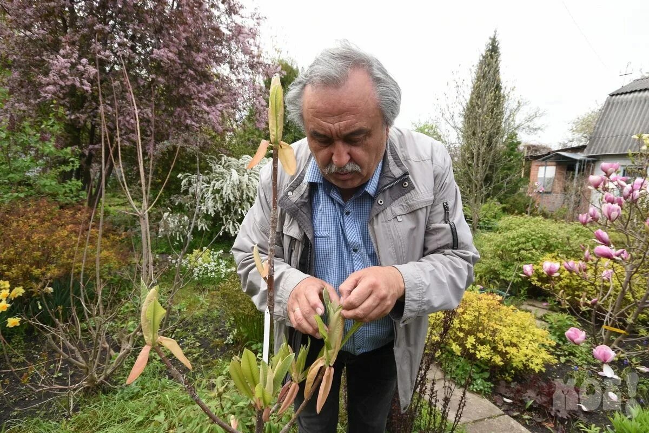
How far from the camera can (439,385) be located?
311 cm

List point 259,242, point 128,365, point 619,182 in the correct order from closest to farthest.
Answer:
point 259,242 → point 619,182 → point 128,365

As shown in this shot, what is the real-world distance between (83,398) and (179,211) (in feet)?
15.3

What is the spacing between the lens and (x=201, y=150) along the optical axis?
6926mm

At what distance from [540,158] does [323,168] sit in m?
20.0

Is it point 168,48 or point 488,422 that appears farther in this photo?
point 168,48

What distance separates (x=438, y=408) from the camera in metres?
2.68

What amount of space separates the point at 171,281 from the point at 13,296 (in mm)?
2762

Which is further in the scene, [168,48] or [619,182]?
[168,48]

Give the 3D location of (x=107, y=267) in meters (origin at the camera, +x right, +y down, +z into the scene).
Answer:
(-2.75, 0.64, 4.47)

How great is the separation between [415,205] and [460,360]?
2.58 m

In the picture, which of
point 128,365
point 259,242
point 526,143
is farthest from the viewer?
point 526,143

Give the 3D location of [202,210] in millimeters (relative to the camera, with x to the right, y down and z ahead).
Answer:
(-2345, -109, 6758)

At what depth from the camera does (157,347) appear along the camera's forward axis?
614 millimetres

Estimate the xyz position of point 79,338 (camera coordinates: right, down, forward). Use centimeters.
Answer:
(-190, 95, 274)

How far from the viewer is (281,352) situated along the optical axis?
28.1 inches

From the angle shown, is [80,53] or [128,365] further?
[80,53]

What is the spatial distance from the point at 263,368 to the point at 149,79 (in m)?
6.05

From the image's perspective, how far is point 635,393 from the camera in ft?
8.50

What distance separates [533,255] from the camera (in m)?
5.05

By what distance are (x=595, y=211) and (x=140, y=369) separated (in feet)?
9.99

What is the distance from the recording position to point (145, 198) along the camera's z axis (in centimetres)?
242

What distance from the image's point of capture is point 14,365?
10.4ft
